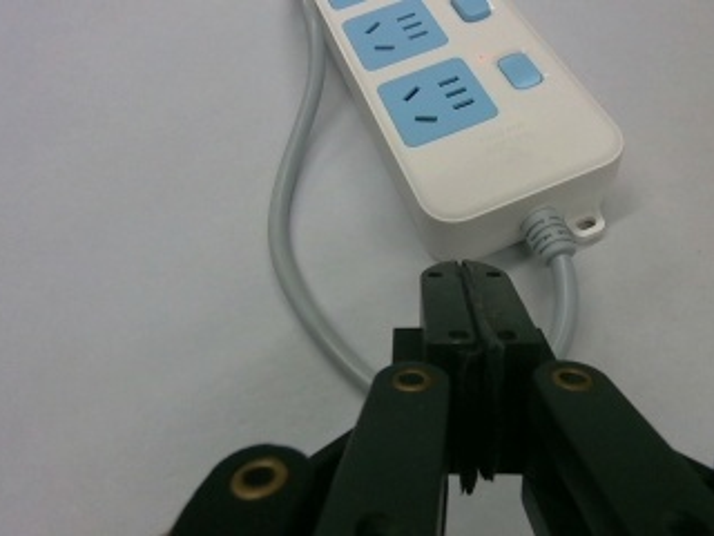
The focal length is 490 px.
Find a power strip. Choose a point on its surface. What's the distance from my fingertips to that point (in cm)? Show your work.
Where the fingertips would meet: pixel (463, 300), depth: about 11.4 cm
Power strip: pixel (498, 137), depth: about 16.2 cm
Forward = object depth - fingertip depth = 16.2 - 11.4 = 4.8 cm
Right of the fingertips: about 1.6 cm
Down from the fingertips: about -5.1 cm
Distance = sqrt(forward^2 + right^2 + down^2) = sqrt(4.8^2 + 1.6^2 + (-5.1)^2) = 7.2 cm
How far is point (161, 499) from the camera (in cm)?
14.6
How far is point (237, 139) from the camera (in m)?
0.213
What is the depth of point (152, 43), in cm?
25.3
